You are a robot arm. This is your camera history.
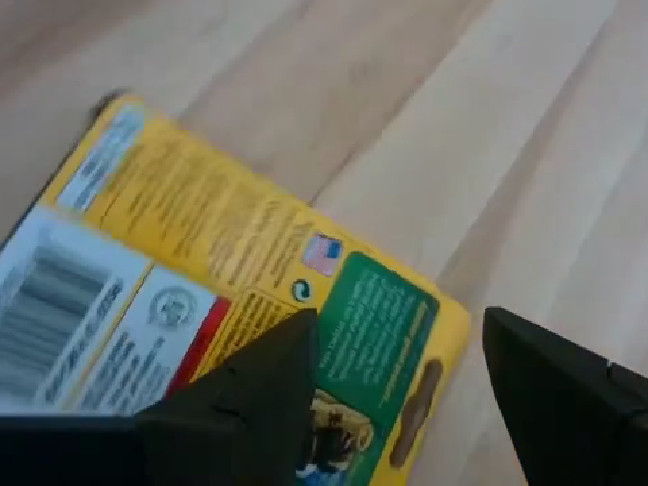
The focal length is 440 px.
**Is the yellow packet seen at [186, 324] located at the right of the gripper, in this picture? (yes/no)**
No

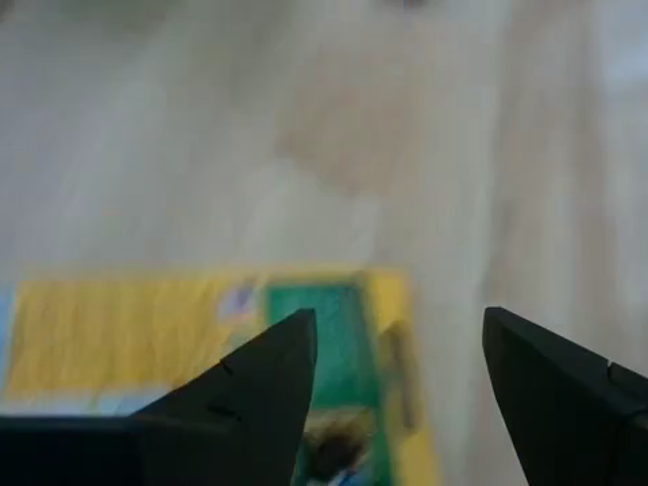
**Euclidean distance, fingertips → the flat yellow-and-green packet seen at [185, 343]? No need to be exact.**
0.06 meters

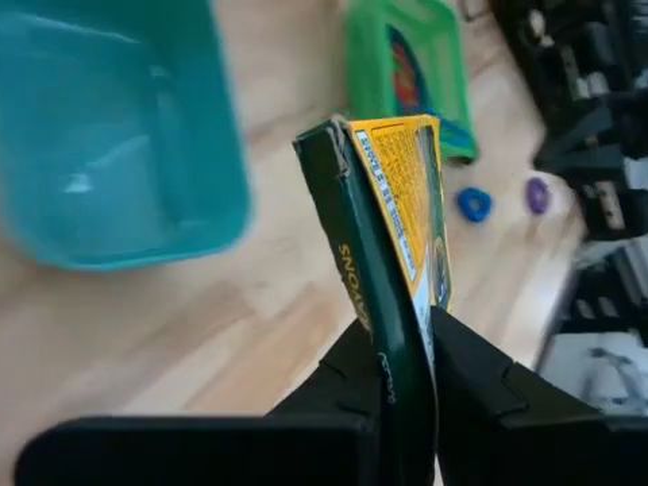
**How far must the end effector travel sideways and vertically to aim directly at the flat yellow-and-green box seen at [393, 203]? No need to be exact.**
Left by 0.00 meters and up by 0.04 meters

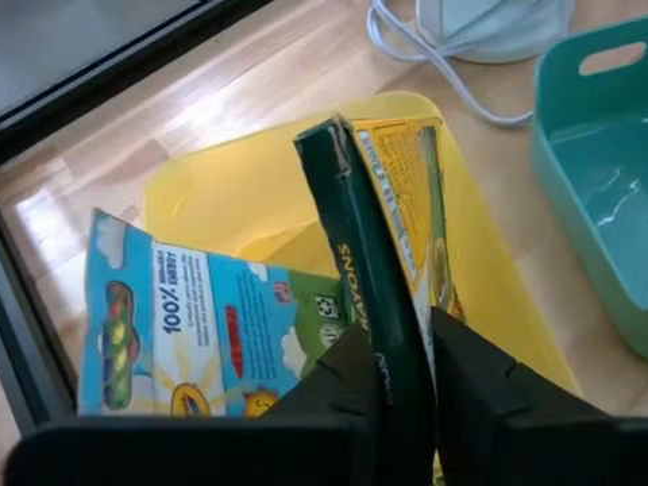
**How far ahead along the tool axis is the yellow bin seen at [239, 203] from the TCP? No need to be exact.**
0.14 meters

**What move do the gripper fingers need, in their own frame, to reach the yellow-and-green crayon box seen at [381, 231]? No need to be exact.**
Left by 0.01 meters, up by 0.03 meters and back by 0.03 meters

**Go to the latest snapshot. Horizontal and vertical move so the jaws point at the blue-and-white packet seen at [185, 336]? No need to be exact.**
Left by 0.07 meters and down by 0.02 meters

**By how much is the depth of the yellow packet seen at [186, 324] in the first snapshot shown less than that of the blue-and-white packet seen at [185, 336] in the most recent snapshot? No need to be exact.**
0.03 meters

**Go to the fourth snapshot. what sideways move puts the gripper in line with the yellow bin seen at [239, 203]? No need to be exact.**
Left by 0.08 meters

